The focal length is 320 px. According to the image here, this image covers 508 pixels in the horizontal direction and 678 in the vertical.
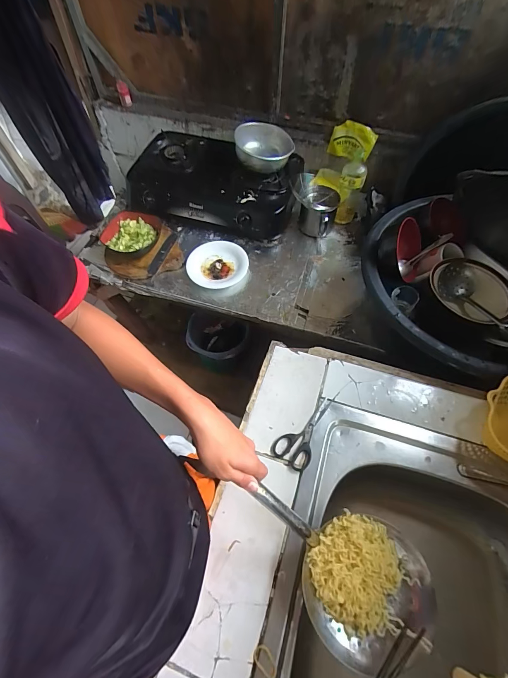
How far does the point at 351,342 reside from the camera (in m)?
0.911

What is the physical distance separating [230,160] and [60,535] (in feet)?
3.829

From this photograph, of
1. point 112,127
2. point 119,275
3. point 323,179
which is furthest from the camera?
point 112,127

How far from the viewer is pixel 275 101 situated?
1.247 meters

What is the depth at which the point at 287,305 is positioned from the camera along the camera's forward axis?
972 mm

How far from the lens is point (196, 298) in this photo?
1.007 m

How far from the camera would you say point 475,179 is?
701 millimetres

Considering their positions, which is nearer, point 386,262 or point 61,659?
point 61,659

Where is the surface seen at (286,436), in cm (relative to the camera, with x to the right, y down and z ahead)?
(6.1, 18.2, 59.0)

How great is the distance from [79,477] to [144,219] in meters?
1.050

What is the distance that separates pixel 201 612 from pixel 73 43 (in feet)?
6.254

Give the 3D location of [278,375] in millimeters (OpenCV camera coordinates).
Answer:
(51, 78, 673)

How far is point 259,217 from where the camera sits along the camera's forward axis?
1048 millimetres

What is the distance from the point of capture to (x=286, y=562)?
489mm

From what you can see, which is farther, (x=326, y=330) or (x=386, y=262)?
(x=326, y=330)

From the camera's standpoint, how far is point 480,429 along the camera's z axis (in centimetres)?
59.1

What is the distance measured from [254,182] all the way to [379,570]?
104.2cm

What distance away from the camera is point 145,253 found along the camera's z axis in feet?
3.317

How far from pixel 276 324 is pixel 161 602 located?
2.351 feet

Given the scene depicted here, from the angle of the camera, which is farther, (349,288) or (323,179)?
(323,179)

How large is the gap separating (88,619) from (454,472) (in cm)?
57.8

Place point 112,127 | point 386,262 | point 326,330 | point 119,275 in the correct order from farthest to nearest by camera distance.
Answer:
point 112,127 > point 119,275 > point 326,330 > point 386,262

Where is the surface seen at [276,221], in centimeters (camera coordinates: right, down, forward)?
(7.3, -38.9, 105.2)
